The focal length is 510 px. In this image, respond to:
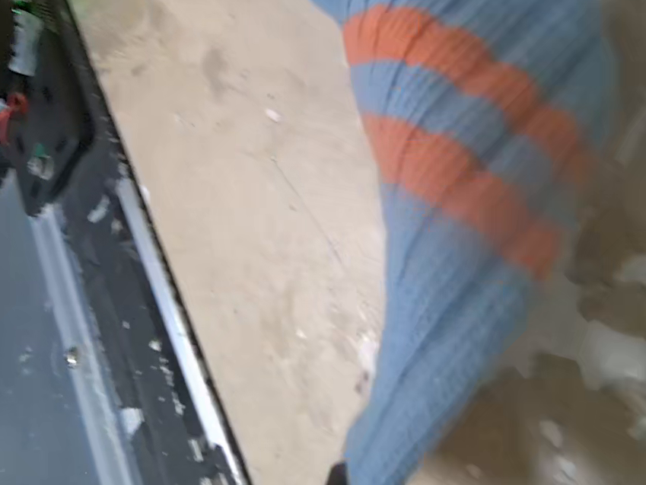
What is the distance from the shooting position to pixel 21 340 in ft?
1.050

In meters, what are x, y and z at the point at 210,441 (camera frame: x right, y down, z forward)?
(-0.044, 0.073, 0.216)

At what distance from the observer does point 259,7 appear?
0.659 ft

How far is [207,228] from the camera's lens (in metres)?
0.219

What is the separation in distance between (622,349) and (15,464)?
1.089 ft

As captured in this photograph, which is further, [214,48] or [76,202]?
[76,202]

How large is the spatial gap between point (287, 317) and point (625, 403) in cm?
11.0

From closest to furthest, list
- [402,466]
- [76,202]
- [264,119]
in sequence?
[402,466]
[264,119]
[76,202]

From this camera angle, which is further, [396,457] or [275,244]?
[275,244]

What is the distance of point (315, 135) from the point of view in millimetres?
182

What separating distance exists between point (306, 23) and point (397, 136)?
0.117 metres

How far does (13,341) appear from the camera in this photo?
0.326 metres

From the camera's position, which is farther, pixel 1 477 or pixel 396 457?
pixel 1 477

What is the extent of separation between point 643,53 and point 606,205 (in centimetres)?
3.5

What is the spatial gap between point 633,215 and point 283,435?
13.4 cm

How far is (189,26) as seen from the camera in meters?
0.230

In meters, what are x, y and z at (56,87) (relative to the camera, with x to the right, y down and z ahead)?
(-0.147, -0.081, 0.288)

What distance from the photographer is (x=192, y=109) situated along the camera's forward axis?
227 millimetres

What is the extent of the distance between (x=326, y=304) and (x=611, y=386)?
8.9 centimetres

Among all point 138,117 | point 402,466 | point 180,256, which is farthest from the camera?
point 138,117

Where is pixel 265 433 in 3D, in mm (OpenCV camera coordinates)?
(-20, 65, 196)

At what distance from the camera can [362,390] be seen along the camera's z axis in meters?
0.168

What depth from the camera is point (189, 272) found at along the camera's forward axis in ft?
0.746
